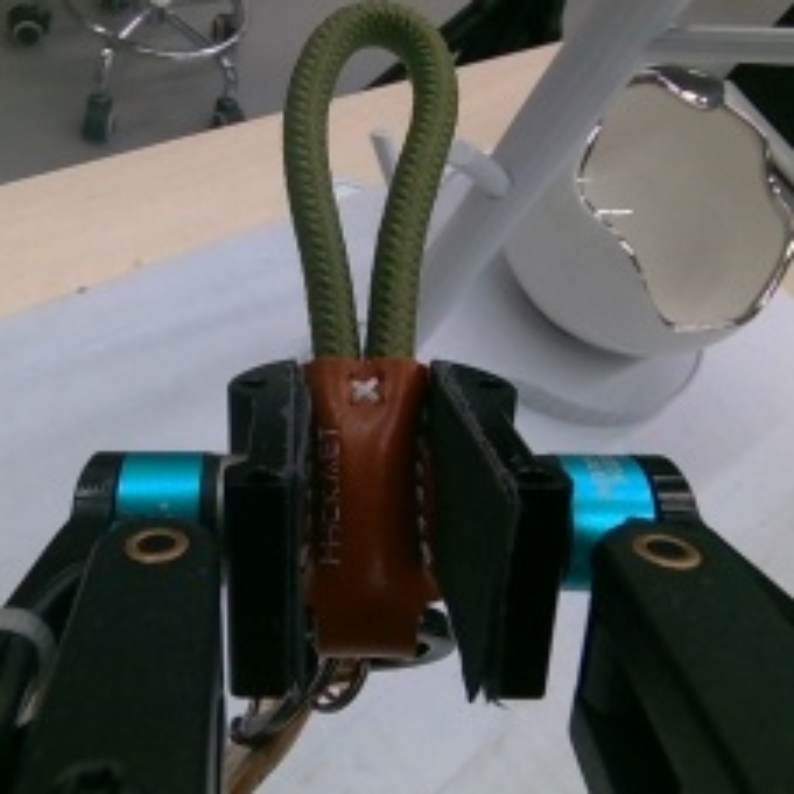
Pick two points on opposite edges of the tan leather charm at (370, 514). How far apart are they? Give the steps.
Physical size ≈ 3.9 cm
Opposite edges: (368, 361), (373, 654)
Apparent size = √((373 − 368)² + (654 − 361)²) = 293 px
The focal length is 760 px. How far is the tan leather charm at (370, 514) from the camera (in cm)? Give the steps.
Distance = focal length × physical size ÷ apparent size = 760 × 3.9 ÷ 293 = 10.1 cm
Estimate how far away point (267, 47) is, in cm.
145.8
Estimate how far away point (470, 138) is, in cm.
47.6
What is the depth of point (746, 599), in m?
0.063
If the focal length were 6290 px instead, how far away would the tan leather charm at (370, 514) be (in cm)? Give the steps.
Distance = focal length × physical size ÷ apparent size = 6290 × 3.9 ÷ 293 = 83.7 cm
